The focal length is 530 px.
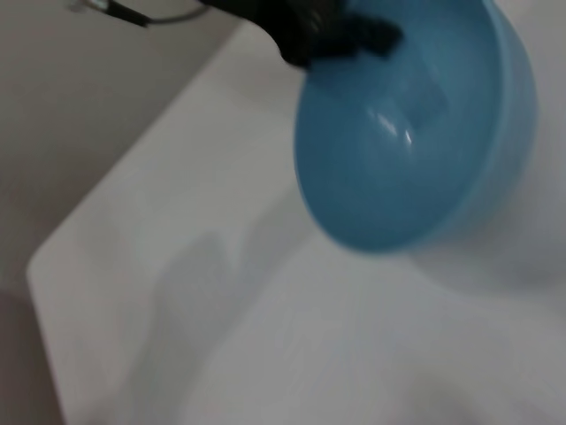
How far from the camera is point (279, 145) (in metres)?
0.495

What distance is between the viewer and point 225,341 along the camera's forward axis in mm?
397

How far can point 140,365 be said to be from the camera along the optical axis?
439mm

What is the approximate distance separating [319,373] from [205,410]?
0.304 feet

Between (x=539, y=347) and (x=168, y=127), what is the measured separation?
496 mm

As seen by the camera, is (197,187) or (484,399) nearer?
(484,399)

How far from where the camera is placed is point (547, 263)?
290mm

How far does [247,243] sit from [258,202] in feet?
0.137

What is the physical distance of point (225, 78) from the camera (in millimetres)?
632

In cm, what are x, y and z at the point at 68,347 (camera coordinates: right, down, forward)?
(-21.1, 12.8, 51.7)

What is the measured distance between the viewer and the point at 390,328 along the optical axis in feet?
1.058

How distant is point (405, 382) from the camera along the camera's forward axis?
11.71 inches

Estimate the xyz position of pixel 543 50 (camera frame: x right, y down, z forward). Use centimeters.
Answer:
(17.6, -11.3, 37.4)

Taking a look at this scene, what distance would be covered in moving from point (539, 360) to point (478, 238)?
0.081 meters

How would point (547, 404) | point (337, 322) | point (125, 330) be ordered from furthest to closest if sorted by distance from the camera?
point (125, 330), point (337, 322), point (547, 404)

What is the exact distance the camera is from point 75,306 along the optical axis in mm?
549

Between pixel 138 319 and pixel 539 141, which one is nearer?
pixel 539 141

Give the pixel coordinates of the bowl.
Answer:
[416,159]
